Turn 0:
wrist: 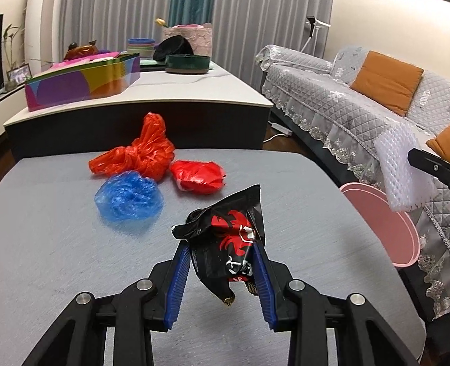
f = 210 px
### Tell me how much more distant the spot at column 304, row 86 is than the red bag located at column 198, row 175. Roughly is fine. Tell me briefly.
31 in, approximately.

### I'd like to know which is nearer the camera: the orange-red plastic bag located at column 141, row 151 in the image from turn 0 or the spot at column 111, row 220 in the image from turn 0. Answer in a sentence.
The spot at column 111, row 220 in the image from turn 0 is nearer.

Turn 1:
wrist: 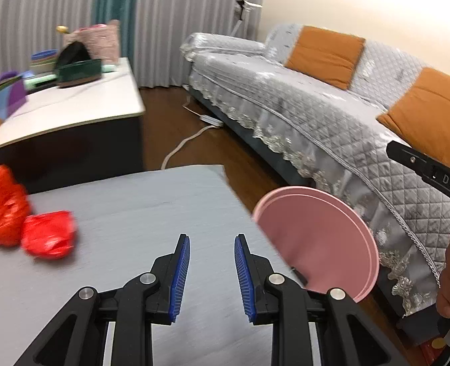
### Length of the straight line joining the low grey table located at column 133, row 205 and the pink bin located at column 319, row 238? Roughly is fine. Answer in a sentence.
That's roughly 16 in.

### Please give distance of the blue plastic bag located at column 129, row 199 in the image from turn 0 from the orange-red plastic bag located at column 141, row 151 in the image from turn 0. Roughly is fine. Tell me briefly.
Straight line: 3 in.

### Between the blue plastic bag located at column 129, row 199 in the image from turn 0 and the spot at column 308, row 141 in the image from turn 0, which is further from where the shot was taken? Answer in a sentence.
My answer is the spot at column 308, row 141 in the image from turn 0.

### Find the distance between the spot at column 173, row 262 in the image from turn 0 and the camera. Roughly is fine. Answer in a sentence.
The spot at column 173, row 262 in the image from turn 0 sits about 4 in away.

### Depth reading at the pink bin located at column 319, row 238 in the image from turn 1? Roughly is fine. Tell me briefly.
17 in.

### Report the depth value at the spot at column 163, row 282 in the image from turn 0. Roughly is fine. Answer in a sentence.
It's roughly 3 in from the lens.

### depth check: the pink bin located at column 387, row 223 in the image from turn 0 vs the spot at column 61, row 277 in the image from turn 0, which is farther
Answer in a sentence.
I'd go with the pink bin located at column 387, row 223 in the image from turn 0.

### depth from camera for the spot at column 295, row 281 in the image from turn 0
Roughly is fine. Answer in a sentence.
The depth is 3 in.

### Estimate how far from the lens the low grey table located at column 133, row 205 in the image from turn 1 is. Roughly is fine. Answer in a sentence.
The depth is 10 in.

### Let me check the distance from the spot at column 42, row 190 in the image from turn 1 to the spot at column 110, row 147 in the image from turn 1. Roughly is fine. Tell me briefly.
Around 6 in.

